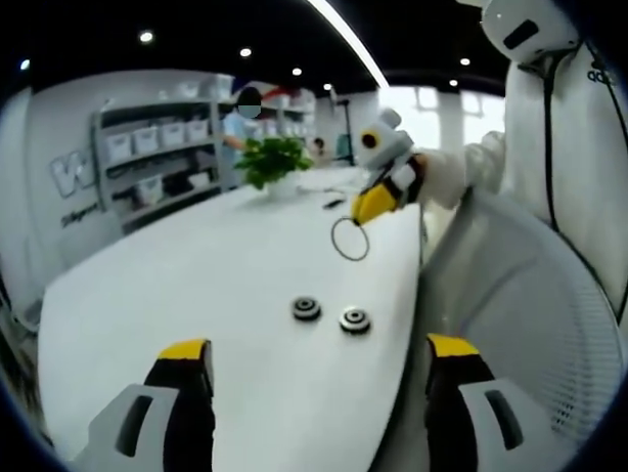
**If you measured straight from point (318, 225) to point (349, 252) with a ruler, what would you get, in centimetres? Reply in plain English.**
The straight-line distance between point (318, 225) and point (349, 252) is 19.1 cm.

**quick q: point (274, 263) under 80 cm from the cam?**
yep

**How far back from the lens is point (208, 100), in centimetres? Reply in plain English.**
From where the picture was taken, point (208, 100) is about 197.3 cm away.

**Of the two, point (349, 252) and point (318, 225), which one is farther back? Reply in plain English.**
In this photo, of point (349, 252) and point (318, 225), the more distant one is point (318, 225).

